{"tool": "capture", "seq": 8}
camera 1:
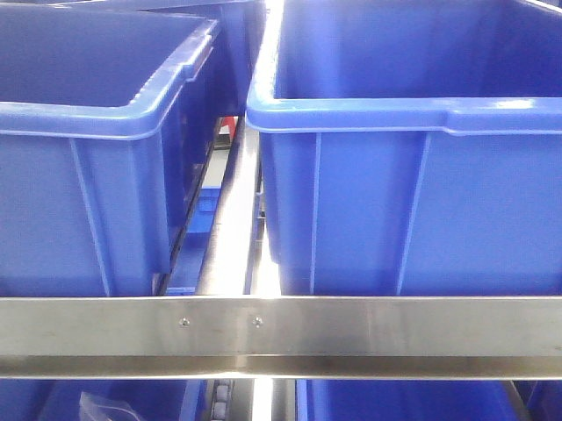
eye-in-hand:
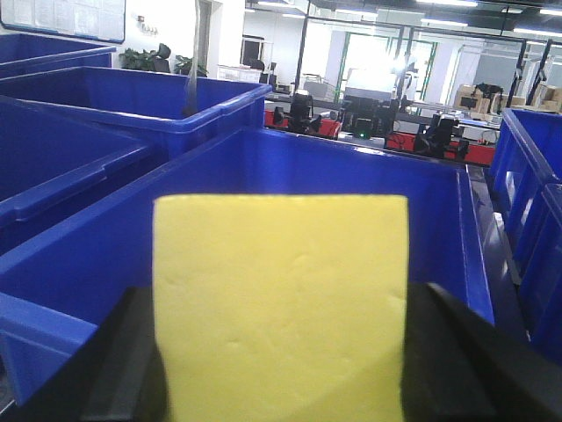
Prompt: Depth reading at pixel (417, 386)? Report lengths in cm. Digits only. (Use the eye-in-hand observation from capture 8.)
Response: 7.8

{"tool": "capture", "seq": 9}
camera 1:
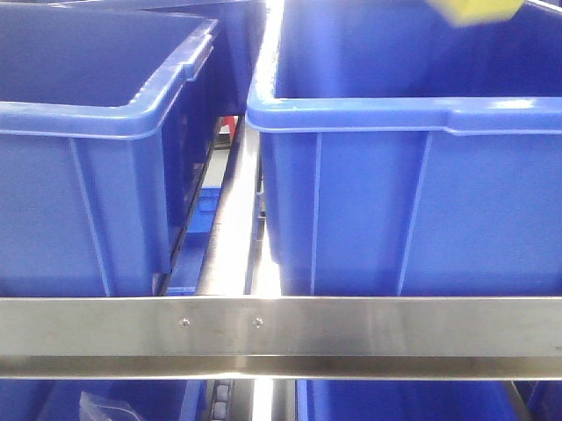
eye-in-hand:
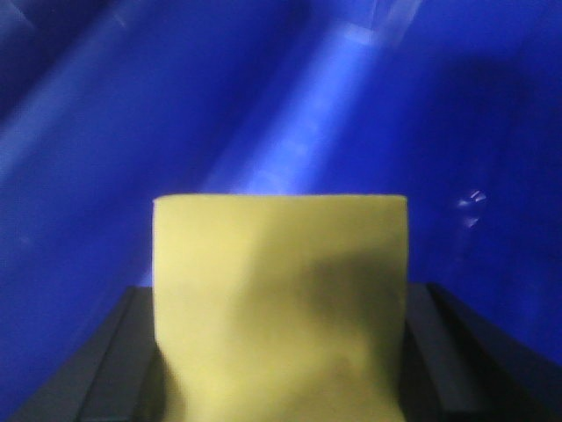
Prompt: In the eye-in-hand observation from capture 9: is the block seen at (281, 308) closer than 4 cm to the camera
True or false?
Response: false

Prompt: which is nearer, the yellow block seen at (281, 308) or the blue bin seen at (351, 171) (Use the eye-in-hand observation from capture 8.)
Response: yellow block

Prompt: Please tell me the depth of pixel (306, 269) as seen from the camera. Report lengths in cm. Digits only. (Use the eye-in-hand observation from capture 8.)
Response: 8.7

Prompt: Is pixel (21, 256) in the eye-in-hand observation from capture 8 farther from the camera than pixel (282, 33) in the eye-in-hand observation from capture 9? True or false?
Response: false

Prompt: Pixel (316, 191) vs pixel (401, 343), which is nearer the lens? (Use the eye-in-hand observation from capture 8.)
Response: pixel (401, 343)

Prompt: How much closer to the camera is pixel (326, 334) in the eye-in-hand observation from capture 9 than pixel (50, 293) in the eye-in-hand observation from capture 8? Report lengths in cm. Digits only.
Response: 26.5

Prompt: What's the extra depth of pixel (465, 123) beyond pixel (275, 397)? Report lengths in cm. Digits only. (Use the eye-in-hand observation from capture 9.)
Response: 30.4

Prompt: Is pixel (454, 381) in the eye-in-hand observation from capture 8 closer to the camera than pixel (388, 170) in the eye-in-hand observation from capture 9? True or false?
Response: true

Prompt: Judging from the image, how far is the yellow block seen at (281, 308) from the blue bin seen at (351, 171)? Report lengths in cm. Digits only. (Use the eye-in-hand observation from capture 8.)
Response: 62.8

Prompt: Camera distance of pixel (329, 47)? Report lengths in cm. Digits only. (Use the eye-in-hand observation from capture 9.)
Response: 43.7

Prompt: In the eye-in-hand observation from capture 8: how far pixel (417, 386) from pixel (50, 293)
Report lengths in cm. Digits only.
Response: 35.1

